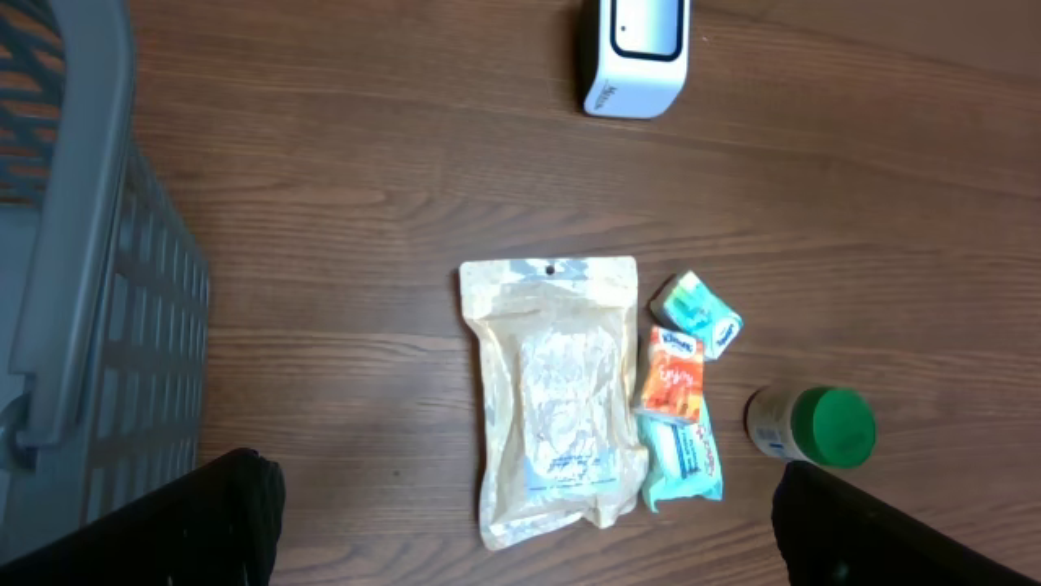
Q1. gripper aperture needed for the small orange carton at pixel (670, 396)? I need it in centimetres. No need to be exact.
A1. roughly 5 cm

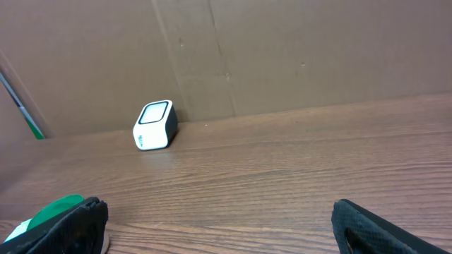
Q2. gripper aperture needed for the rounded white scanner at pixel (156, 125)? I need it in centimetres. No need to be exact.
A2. roughly 12 cm

